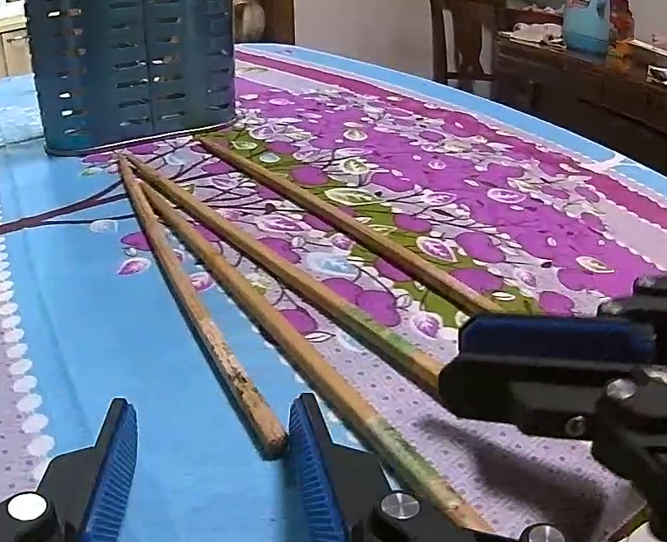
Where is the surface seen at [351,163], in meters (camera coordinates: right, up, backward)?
(0.012, 0.064, -0.302)

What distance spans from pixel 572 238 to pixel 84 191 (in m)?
0.261

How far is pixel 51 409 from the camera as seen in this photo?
124mm

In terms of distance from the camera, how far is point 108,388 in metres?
0.134

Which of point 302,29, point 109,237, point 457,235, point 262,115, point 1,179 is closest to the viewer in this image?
point 109,237

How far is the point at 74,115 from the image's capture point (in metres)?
0.288

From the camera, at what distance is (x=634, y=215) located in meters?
0.280

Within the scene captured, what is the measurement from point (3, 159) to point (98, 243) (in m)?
0.168

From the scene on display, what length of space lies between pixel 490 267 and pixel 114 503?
6.79 inches

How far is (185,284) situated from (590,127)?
3.626 feet

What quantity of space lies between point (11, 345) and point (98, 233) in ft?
0.264

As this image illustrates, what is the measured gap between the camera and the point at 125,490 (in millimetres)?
99

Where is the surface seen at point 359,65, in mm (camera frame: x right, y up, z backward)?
(44, 262, -620)

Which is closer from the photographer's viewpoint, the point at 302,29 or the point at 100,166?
the point at 100,166

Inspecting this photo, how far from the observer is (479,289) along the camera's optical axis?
0.195 m

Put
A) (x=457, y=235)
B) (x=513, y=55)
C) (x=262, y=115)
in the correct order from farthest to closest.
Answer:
1. (x=513, y=55)
2. (x=262, y=115)
3. (x=457, y=235)

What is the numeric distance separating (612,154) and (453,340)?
1.089ft

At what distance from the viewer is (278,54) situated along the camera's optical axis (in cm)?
68.7

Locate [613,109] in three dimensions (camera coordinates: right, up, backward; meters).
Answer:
(0.614, 0.329, -0.923)

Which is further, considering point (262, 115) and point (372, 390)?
point (262, 115)

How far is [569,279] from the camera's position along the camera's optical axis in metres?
0.209

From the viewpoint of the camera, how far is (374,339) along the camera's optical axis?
0.163 meters

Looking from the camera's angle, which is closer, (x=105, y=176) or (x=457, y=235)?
(x=457, y=235)
